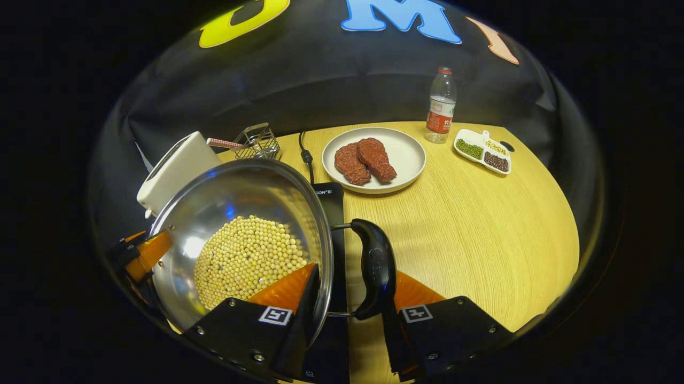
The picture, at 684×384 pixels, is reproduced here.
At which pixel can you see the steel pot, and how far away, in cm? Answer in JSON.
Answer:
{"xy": [240, 186], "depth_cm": 19.3}

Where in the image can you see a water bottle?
[440, 106]

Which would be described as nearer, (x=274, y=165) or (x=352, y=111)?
(x=274, y=165)

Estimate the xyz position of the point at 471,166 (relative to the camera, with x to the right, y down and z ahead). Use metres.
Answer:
(0.289, -0.076, 0.300)

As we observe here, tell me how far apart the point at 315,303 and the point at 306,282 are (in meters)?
0.02

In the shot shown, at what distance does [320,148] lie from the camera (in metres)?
0.40

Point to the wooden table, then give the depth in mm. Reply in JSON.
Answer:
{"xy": [481, 224], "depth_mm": 216}

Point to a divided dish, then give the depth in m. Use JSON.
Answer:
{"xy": [482, 152], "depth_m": 0.302}

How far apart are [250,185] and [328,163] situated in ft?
0.60

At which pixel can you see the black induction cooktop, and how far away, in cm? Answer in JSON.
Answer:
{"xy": [331, 206], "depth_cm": 23.8}

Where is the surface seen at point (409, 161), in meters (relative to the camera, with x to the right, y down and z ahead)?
(0.137, -0.082, 0.329)

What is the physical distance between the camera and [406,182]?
26.6 cm

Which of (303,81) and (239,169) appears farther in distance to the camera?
(303,81)

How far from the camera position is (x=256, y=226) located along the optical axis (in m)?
0.20

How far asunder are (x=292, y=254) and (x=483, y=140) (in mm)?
535

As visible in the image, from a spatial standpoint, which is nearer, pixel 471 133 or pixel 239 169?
pixel 239 169

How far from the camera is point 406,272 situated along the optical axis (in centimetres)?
20.1

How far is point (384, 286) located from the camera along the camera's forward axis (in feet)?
0.28

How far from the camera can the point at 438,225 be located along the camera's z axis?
9.30 inches

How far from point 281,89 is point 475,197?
52.7 cm

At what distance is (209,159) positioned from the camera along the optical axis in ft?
0.87
